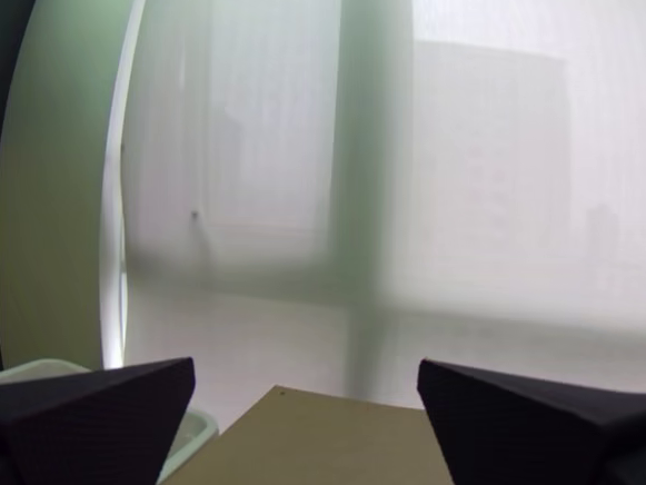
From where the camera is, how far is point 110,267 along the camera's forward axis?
0.749m

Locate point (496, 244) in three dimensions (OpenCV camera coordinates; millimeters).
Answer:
(289, -1, 594)

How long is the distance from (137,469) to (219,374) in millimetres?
686

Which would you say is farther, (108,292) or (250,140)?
(108,292)

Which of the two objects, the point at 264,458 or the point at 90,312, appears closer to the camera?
the point at 264,458

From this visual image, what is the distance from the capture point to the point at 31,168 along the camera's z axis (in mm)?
800

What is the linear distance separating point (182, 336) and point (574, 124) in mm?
840

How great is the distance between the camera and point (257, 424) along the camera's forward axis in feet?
1.537

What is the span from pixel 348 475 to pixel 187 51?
0.801m

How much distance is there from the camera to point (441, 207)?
61.5cm

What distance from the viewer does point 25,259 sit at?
814 millimetres

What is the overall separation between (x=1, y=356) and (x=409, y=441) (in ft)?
4.077

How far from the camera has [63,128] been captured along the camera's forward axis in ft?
2.506

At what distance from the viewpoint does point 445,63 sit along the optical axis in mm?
596

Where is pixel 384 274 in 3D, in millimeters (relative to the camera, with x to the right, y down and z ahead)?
(104, 53, 642)

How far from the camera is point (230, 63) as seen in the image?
678 mm

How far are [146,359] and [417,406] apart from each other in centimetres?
57.0

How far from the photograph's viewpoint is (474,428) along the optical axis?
0.250 ft

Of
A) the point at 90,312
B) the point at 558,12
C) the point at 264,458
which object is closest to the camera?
the point at 264,458

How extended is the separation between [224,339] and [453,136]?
0.553 m

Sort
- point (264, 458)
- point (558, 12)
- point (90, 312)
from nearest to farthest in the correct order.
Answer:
1. point (264, 458)
2. point (558, 12)
3. point (90, 312)

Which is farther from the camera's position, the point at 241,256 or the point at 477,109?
the point at 241,256

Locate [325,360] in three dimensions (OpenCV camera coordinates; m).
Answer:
(0.005, 0.212, 0.665)
